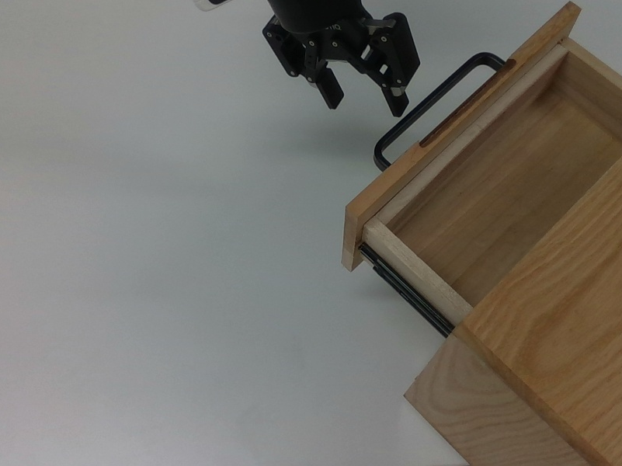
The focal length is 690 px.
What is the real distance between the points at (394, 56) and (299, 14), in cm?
8.6
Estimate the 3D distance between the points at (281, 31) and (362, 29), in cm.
9.7
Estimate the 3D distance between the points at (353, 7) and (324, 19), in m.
0.028
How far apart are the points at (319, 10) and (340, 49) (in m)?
0.049
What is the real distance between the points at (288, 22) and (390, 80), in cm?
10.4
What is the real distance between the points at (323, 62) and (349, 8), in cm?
10.8
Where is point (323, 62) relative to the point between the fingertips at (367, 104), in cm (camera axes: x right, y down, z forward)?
-4.3, -3.9, -0.7
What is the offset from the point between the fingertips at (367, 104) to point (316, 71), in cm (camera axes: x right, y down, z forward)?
-4.9, -2.8, -2.4
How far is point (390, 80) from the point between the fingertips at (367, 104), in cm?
6.7
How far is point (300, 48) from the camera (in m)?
0.663
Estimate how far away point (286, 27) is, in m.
0.574
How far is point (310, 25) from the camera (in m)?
0.558
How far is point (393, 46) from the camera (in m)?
0.565
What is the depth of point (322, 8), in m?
0.547
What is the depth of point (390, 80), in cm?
60.8
